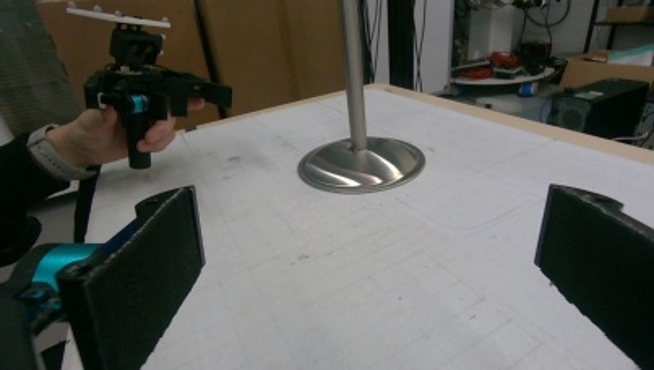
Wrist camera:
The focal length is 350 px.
pixel (585, 210) distance from lens: 7.5 cm
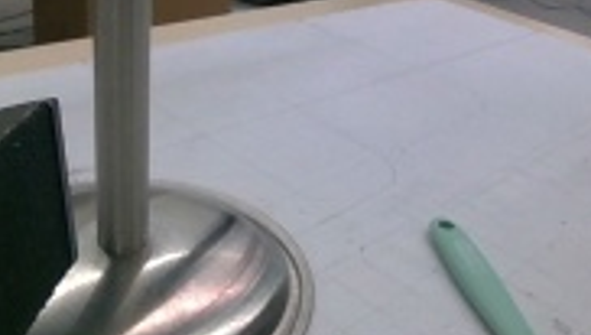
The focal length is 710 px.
pixel (125, 268) distance from lens: 27.3 cm
